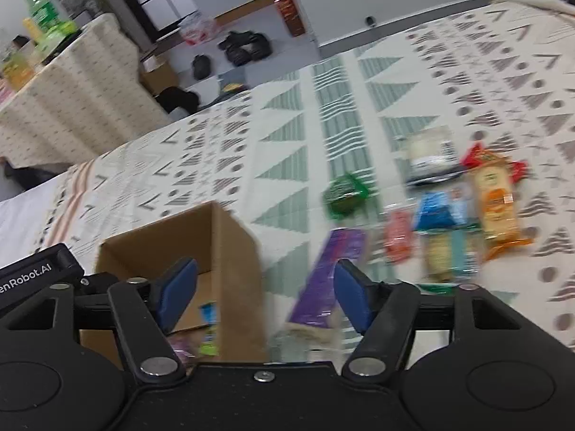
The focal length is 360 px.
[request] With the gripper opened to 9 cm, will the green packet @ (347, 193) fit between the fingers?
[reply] Yes.
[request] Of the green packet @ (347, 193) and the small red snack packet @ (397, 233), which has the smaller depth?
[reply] The small red snack packet.
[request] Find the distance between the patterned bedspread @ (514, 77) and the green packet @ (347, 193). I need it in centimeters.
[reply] 28.4 cm.
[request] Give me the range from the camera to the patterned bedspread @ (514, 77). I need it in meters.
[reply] 0.365 m.
